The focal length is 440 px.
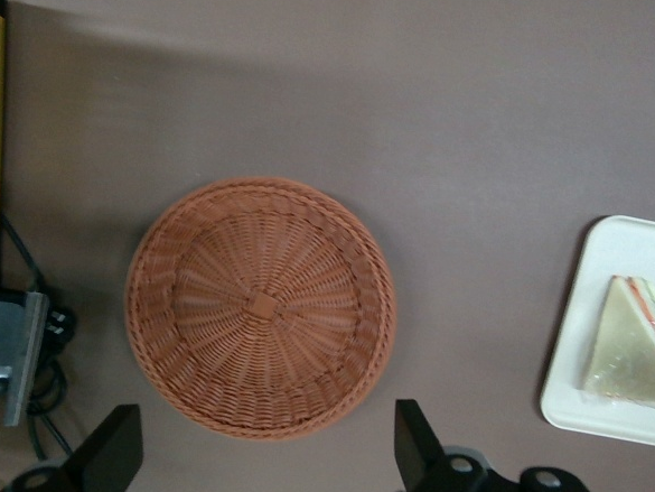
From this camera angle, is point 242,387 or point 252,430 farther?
point 242,387

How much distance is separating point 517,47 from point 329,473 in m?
0.553

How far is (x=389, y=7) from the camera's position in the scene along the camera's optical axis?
47.8 centimetres

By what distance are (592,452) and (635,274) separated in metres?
0.230

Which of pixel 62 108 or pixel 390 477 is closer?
pixel 62 108

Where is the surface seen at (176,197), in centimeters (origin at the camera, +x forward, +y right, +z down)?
(50.7, -17.6, -5.6)

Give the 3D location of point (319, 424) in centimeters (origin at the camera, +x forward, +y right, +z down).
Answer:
(48.0, -0.9, 20.0)

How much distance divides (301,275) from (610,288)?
36.3cm

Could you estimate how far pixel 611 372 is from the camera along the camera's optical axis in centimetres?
51.1

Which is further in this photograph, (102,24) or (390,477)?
(390,477)

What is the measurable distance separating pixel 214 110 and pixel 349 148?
6.26 inches

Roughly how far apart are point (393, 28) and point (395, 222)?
21.2 centimetres

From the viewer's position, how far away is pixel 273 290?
1.644ft

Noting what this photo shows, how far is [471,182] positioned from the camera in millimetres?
497

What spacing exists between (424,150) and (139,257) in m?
0.334

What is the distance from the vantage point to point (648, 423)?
527mm

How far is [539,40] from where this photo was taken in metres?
0.478

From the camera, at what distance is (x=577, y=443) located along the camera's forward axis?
1.751 ft

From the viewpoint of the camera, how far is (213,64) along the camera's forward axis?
48.9cm

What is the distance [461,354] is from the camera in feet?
1.716

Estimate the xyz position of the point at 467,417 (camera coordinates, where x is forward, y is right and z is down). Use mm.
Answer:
(533, 175, 214)
